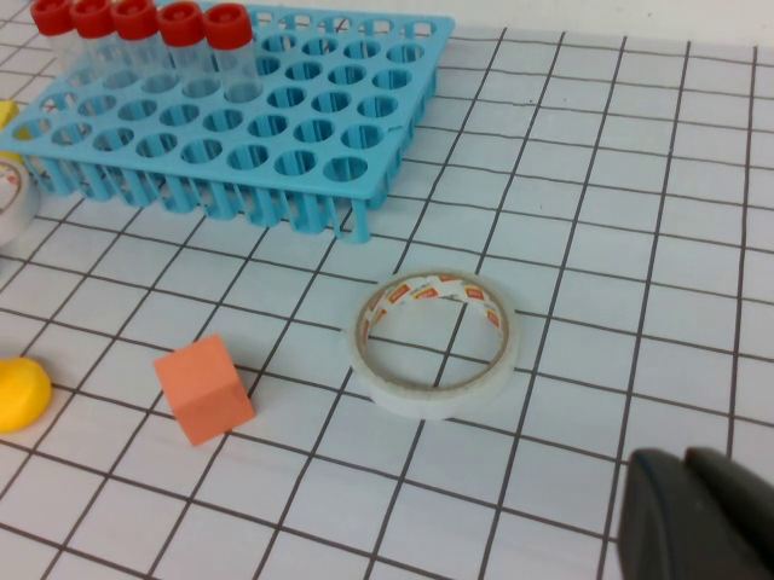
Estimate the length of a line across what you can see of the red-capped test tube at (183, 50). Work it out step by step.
Actual span: about 2.6 cm
Opposite edges: (170, 54), (207, 45)
Apparent span = sqrt((207 - 170)^2 + (54 - 45)^2) = 38 px
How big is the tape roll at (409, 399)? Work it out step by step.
Actual span: about 9.2 cm
Opposite edges: (347, 344), (518, 344)
Apparent span = 518 - 347 = 171 px
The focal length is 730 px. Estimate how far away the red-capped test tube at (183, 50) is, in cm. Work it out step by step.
Distance = focal length * actual span / apparent span = 730 * 2.6 / 38 = 49.9 cm
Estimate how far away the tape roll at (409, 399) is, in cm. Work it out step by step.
Distance = focal length * actual span / apparent span = 730 * 9.2 / 171 = 39.3 cm
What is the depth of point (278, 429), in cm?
38.7
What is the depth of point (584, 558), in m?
0.331
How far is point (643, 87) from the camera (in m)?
0.556
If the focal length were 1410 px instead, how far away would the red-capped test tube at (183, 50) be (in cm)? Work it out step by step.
Distance = focal length * actual span / apparent span = 1410 * 2.6 / 38 = 96.5 cm
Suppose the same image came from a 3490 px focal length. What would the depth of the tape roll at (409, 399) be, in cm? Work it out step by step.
Distance = focal length * actual span / apparent span = 3490 * 9.2 / 171 = 187.8 cm
